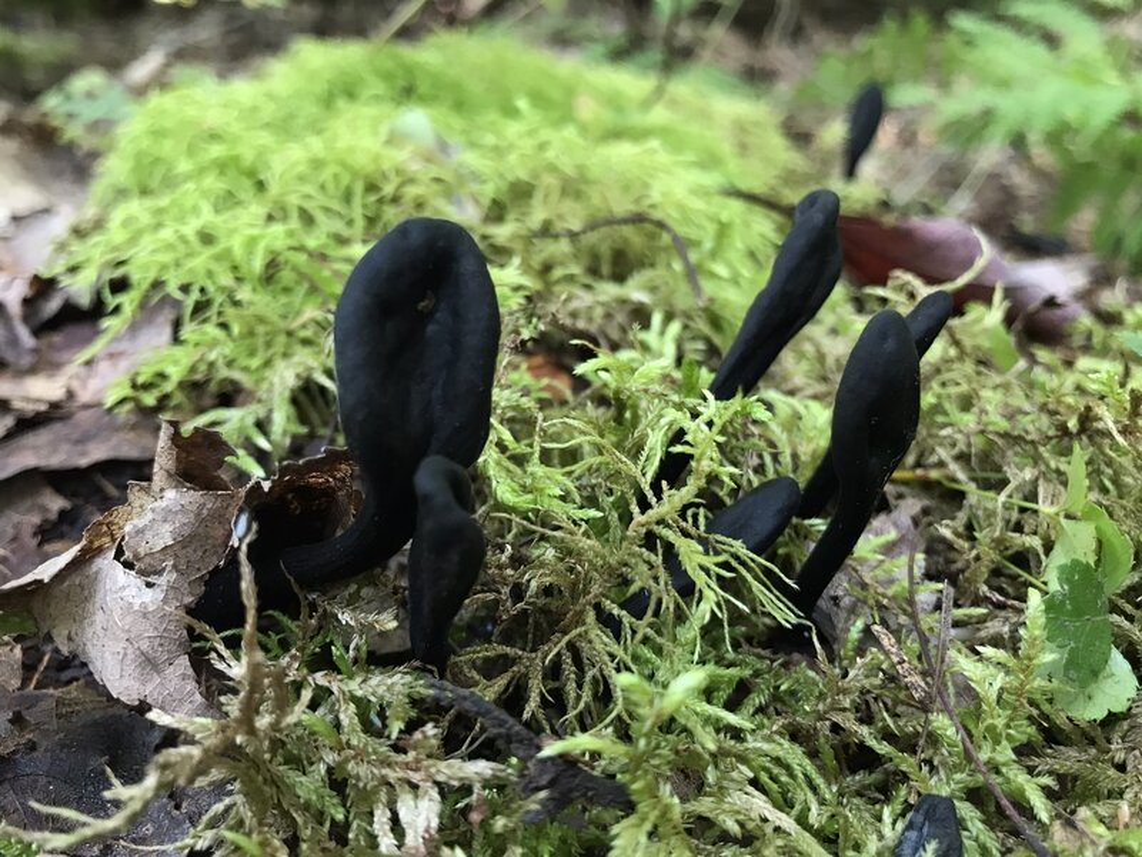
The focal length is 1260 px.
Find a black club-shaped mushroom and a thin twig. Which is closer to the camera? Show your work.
Black club-shaped mushroom: at (391, 402), depth ~ 16.6 cm
Thin twig: at (637, 222), depth ~ 25.8 cm
Comparison: 16.6 < 25.8
Closer: black club-shaped mushroom
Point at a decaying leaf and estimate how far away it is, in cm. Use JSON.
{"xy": [955, 260], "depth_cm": 27.7}
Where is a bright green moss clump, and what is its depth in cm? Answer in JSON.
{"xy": [388, 162], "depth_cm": 27.0}
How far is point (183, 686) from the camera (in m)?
0.179
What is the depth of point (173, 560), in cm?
18.5
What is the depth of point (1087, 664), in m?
0.184
